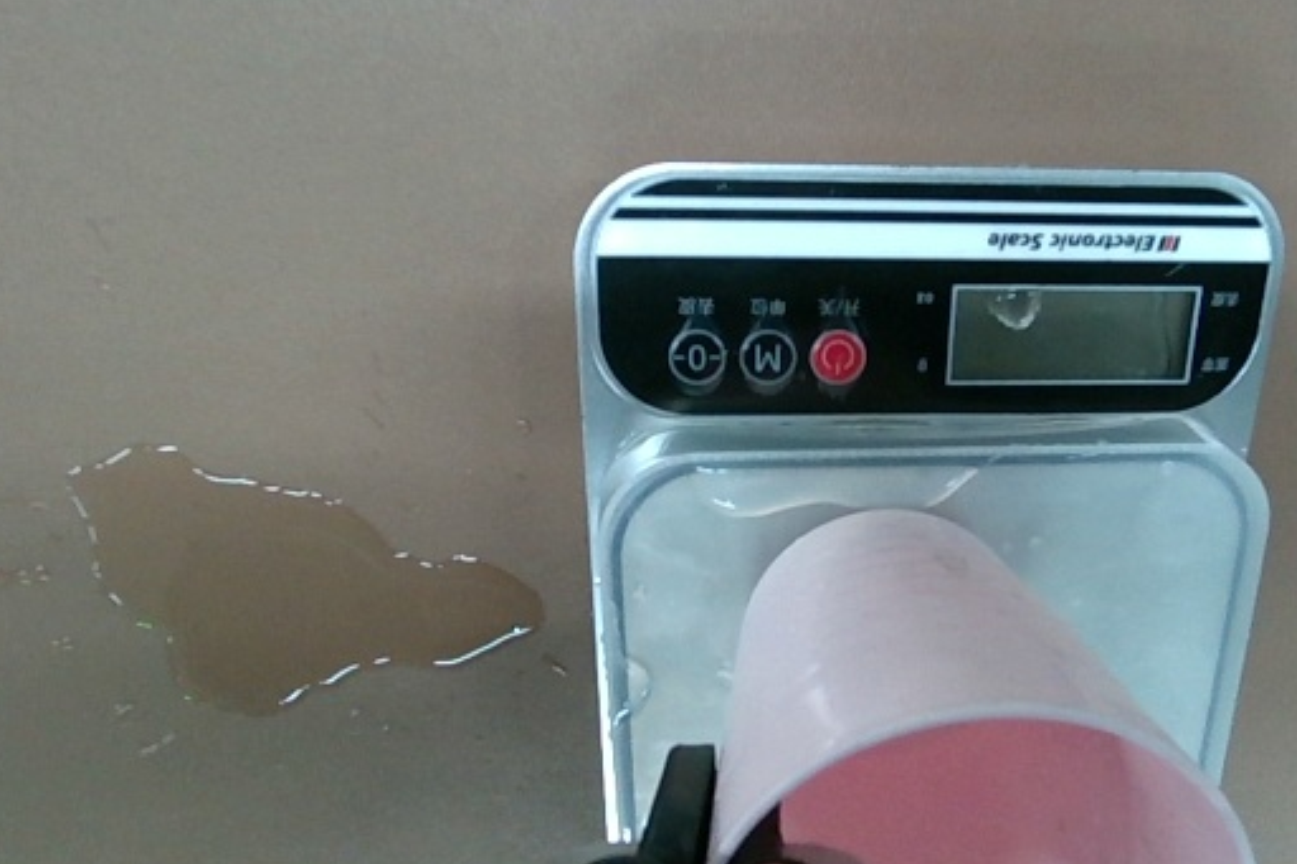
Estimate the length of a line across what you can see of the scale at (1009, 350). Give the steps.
Actual size ≈ 14.0 cm
Edge pixels: (589, 505), (1252, 471)
Apparent size = √((1252 − 589)² + (505 − 471)²) = 664 px
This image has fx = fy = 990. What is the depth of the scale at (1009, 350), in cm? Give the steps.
Distance from the camera = focal length × actual size ÷ apparent size = 990 × 14.0 ÷ 664 = 20.9 cm
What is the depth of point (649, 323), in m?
0.199
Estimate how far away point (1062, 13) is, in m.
0.204
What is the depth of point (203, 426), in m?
0.218
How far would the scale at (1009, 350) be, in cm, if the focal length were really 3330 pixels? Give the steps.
Distance from the camera = focal length × actual size ÷ apparent size = 3330 × 14.0 ÷ 664 = 70.2 cm
